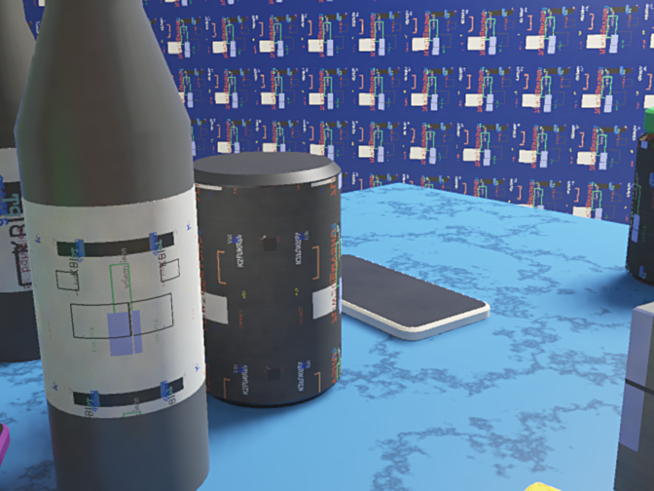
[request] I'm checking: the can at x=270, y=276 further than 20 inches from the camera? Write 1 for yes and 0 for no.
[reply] 0
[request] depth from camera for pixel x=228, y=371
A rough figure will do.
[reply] 14 inches
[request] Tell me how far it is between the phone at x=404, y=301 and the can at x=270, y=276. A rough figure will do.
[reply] 6 inches
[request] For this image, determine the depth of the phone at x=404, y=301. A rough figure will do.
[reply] 18 inches
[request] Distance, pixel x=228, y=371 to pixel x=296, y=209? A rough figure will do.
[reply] 3 inches
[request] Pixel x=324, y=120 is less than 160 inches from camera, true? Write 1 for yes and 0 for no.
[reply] 1
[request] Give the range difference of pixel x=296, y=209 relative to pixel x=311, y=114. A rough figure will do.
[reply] -98 inches
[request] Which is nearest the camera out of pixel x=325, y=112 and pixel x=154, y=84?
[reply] Pixel x=154, y=84
